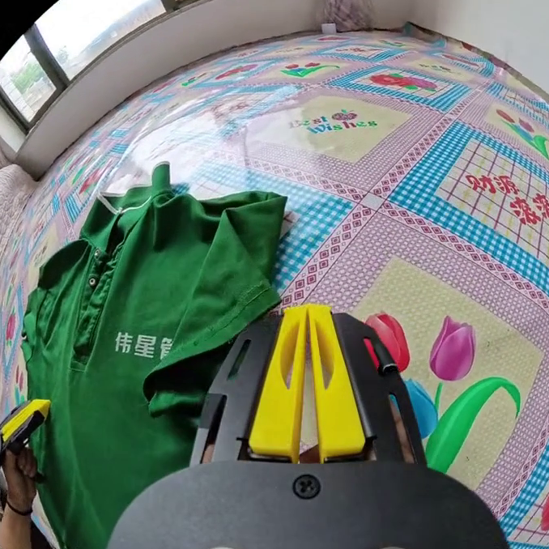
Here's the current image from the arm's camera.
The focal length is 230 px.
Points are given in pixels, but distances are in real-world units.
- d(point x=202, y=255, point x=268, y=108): 31.7 cm
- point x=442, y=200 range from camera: 18.9 cm
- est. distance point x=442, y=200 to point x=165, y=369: 31.1 cm
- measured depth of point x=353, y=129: 27.6 cm
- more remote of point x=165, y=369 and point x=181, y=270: Point x=181, y=270
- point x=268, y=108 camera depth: 36.7 cm
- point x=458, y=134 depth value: 23.2 cm
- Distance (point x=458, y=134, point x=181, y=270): 41.4 cm
